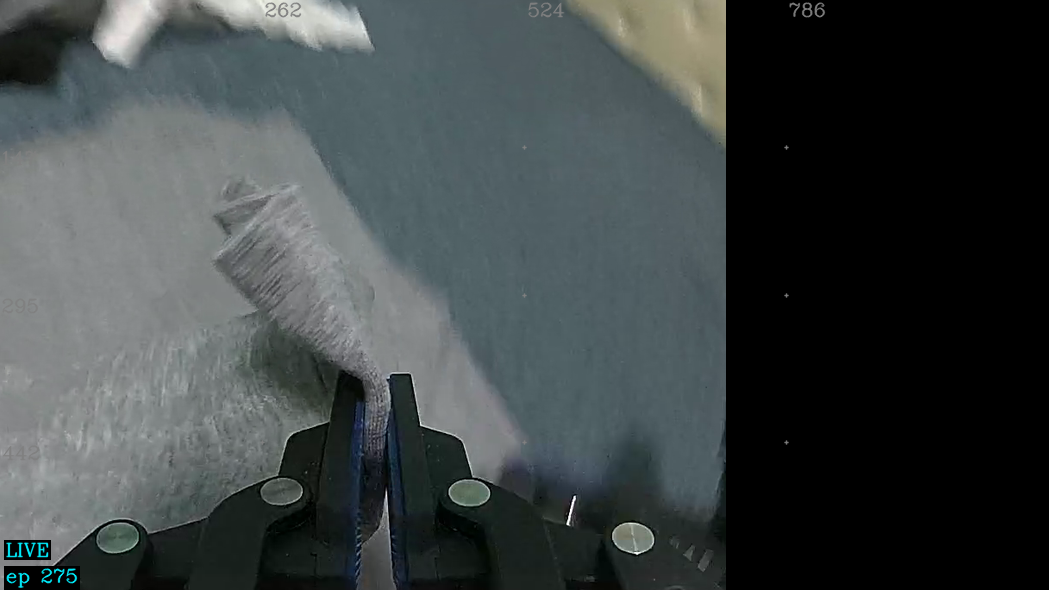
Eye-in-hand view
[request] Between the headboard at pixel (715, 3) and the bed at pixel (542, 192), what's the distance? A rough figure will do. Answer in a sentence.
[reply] The distance separating the headboard at pixel (715, 3) and the bed at pixel (542, 192) is roughly 21 inches.
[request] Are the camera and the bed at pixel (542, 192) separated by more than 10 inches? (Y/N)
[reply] Y
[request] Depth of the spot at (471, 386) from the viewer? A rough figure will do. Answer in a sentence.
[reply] The depth at the spot at (471, 386) is 14 inches.
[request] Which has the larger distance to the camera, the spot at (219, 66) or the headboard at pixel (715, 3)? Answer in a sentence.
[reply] Of the spot at (219, 66) and the headboard at pixel (715, 3), the one farther from the camera is the headboard at pixel (715, 3).
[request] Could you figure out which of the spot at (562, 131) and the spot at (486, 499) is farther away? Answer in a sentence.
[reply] As for the spot at (562, 131) and the spot at (486, 499), the farther away is the spot at (562, 131).
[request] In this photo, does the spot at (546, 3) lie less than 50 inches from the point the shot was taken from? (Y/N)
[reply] Y
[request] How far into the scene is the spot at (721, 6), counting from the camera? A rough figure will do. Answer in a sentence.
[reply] The image puts the spot at (721, 6) at a depth of 24 inches.
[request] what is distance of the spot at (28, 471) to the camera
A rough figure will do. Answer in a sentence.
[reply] The estimated depth of the spot at (28, 471) from the camera is 9 inches.
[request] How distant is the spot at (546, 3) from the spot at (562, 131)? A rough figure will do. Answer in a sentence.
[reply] Between the spot at (562, 131) and the spot at (546, 3), the distance is 16 inches.
